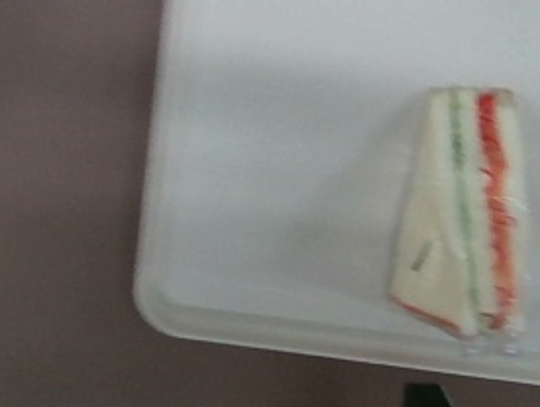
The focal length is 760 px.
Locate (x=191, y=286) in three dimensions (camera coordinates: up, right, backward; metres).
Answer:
(-0.053, -0.051, -0.500)

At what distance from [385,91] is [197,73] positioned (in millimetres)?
113

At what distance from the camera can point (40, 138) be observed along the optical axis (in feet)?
1.52

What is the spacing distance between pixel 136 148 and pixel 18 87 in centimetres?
8.0

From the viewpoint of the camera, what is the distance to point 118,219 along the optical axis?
0.48 metres

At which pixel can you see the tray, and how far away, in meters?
(256, 115), 0.459 meters

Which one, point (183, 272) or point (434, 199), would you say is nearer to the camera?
point (434, 199)

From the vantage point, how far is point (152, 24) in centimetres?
43.9

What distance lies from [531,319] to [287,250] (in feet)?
0.55

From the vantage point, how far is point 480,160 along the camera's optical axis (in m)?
0.43

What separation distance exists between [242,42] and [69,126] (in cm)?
11.8

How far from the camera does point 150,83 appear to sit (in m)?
0.45

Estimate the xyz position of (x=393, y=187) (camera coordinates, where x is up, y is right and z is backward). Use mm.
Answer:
(10, 77, -478)

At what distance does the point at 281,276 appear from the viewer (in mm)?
498

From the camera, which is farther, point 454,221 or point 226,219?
point 226,219

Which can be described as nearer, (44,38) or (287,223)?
(44,38)

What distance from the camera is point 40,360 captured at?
52.1 centimetres

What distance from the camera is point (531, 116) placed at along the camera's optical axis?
1.517ft
